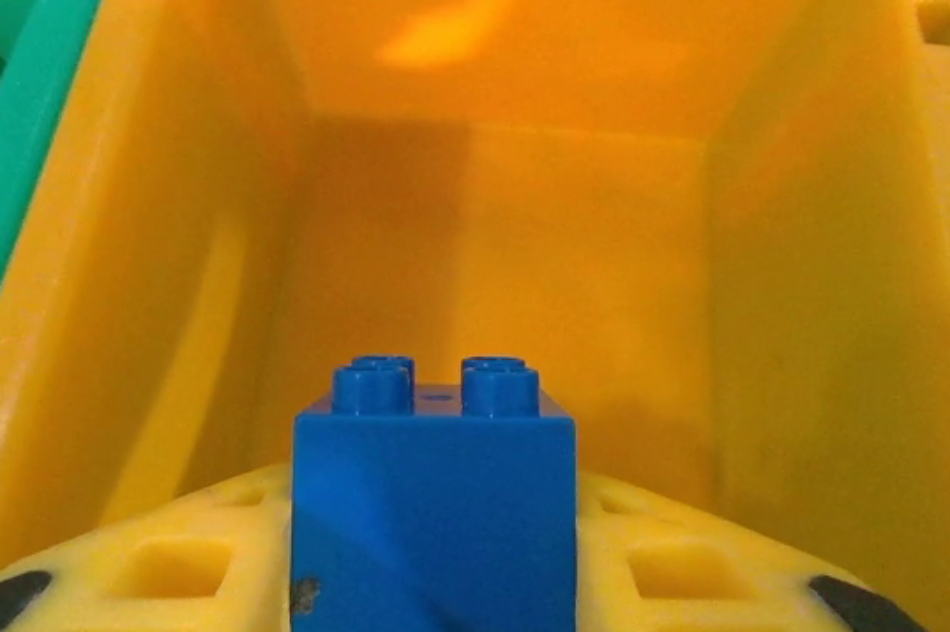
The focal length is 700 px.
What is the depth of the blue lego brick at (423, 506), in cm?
7.4
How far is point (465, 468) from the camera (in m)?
0.075
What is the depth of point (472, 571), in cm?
7.3
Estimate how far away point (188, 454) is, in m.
0.118
